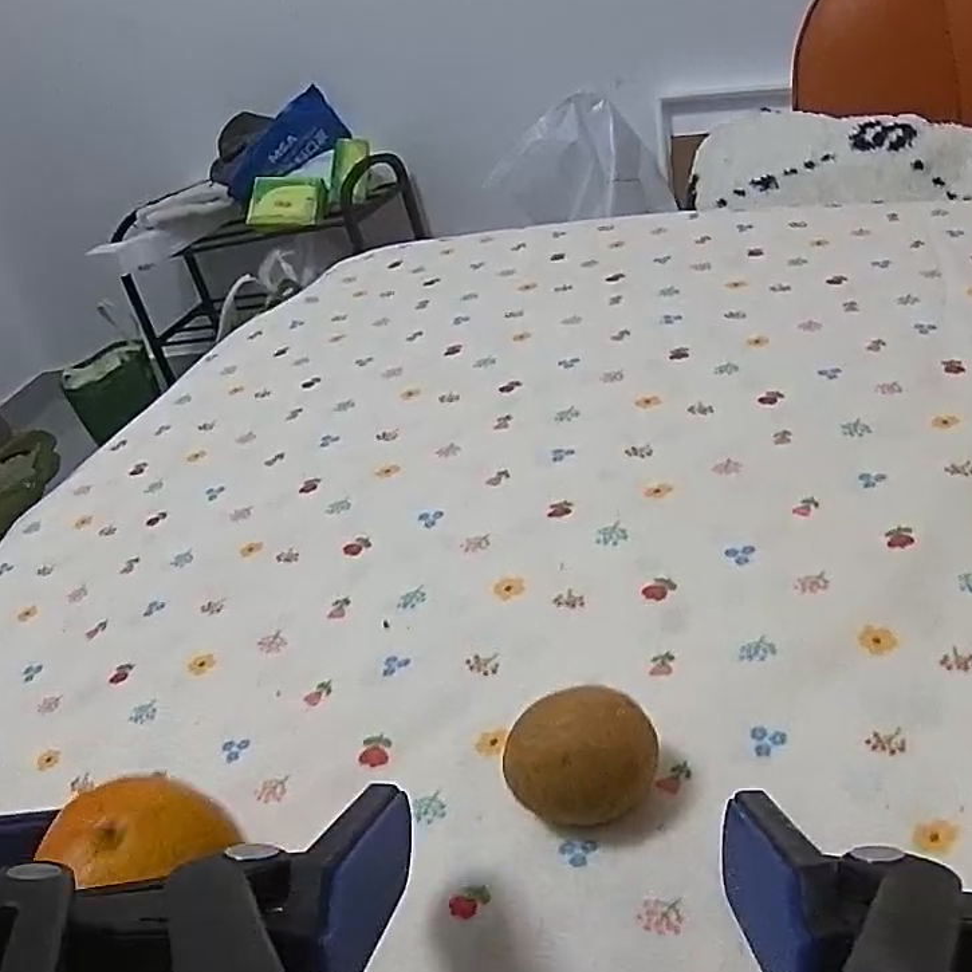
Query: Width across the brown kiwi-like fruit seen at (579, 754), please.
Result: 2.9 cm.
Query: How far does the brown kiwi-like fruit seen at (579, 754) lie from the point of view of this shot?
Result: 17.2 cm.
